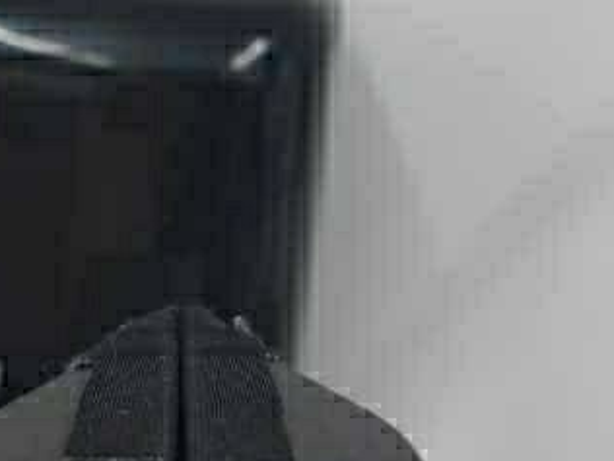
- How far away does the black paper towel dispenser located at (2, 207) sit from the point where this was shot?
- That's 583 mm.
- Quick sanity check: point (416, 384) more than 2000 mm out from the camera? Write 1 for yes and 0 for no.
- 0
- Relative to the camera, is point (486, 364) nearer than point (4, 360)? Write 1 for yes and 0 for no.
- 0
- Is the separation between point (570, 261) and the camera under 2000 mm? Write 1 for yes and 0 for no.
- 1
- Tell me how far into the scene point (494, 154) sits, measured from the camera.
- It's roughly 764 mm from the lens.
